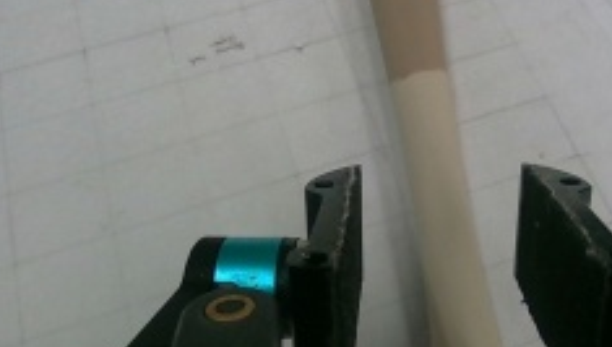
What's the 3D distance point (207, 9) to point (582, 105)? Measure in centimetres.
~11.1 cm

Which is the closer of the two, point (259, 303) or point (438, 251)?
point (259, 303)

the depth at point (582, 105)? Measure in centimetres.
~14.6 cm

